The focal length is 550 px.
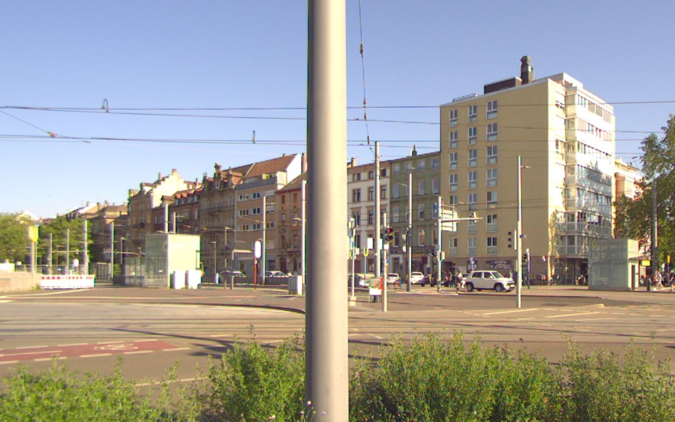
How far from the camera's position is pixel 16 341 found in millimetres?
11885

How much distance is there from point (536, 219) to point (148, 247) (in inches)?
1610

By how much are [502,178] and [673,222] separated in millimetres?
19925

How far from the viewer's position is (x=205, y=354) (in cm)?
992

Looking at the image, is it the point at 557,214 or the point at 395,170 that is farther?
the point at 395,170

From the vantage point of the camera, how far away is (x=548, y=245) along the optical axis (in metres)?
61.0

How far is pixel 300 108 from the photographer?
12.0 ft

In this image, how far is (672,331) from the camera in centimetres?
1235

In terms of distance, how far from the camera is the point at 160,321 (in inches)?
630

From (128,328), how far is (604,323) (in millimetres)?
12378

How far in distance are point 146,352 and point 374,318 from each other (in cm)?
774

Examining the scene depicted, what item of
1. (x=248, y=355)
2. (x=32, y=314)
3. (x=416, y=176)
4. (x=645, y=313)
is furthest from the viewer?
(x=416, y=176)

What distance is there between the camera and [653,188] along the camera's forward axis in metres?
57.8

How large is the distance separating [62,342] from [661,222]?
5861 centimetres

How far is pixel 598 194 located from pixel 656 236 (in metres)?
13.8

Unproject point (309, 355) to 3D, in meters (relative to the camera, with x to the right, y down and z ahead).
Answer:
(-0.48, 2.44, 9.63)

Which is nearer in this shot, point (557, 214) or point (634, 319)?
point (634, 319)

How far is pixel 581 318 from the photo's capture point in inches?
624

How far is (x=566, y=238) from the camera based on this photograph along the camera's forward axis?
64.8m

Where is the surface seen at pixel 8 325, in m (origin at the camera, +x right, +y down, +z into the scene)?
(-8.45, 2.88, 15.24)

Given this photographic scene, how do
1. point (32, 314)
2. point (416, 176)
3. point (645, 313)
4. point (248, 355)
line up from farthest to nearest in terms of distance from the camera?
point (416, 176) > point (32, 314) > point (645, 313) > point (248, 355)

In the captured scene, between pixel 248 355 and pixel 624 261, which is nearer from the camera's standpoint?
pixel 248 355

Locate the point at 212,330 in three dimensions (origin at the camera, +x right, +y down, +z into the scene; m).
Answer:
(-2.99, 2.78, 13.63)
